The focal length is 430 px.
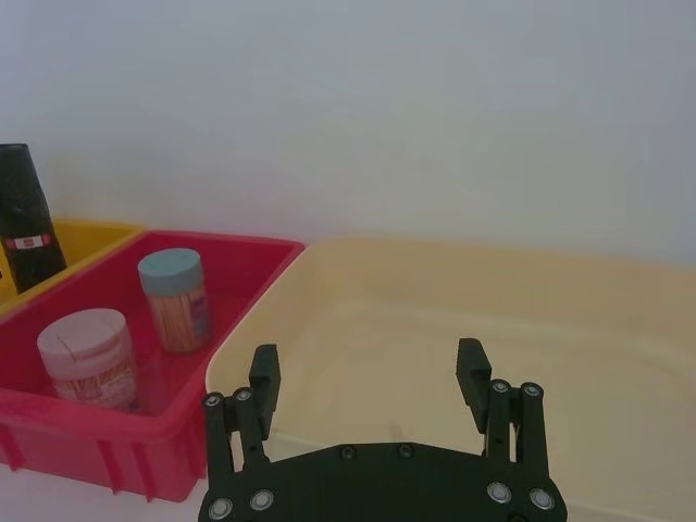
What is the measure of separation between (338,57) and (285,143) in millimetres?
92

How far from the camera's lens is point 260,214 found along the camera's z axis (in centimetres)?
44.6

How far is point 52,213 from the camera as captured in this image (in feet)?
1.71

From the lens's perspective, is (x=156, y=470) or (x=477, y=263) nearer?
(x=156, y=470)

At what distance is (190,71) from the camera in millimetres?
401

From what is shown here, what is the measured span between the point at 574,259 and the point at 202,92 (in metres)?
0.37

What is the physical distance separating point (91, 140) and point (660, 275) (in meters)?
0.57

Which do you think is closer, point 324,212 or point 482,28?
point 482,28

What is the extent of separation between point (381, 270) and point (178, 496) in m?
0.25

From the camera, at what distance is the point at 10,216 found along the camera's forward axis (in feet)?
1.25

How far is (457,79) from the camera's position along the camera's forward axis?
0.34 metres

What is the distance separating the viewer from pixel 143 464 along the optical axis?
23.1cm

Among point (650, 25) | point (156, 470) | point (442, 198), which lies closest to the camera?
point (156, 470)

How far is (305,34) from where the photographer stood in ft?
1.18

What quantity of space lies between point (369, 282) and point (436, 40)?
217mm

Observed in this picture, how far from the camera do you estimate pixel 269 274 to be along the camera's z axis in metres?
0.42

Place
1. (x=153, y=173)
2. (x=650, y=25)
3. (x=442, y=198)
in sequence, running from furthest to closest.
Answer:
(x=153, y=173) > (x=442, y=198) > (x=650, y=25)

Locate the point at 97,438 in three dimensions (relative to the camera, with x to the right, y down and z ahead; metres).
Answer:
(-0.131, 0.092, 0.219)

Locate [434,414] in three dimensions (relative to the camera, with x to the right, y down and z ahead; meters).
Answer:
(0.061, 0.112, 0.310)

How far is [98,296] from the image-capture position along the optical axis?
37.6 centimetres

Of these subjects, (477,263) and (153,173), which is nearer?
(477,263)

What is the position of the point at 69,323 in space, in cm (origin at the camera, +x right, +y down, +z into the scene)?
(-17.9, 4.0, 26.9)

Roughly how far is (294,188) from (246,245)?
7.3 cm
